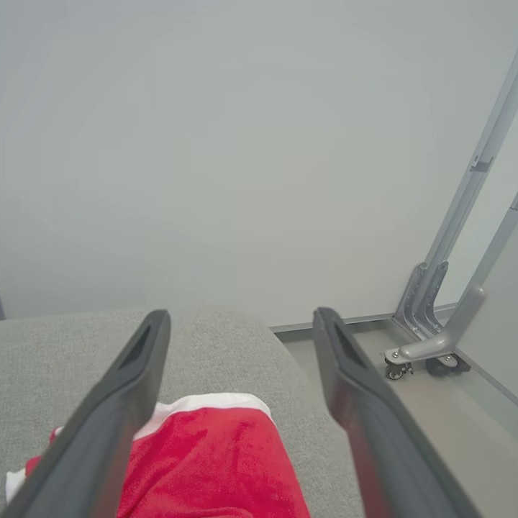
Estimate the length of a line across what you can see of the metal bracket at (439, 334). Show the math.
True size: about 21.7 cm
Opposite edges: (401, 364), (481, 304)
Apparent size = sqrt((481 - 401)^2 + (364 - 304)^2) = 100 px
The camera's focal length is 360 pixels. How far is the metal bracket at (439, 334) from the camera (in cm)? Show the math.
Distance = focal length * true size / apparent size = 360 * 21.7 / 100 = 78.1 cm
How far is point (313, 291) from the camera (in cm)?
83.3
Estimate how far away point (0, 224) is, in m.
0.54
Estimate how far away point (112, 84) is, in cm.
49.0
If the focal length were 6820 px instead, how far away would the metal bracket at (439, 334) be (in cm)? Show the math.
Distance = focal length * true size / apparent size = 6820 * 21.7 / 100 = 1479.9 cm
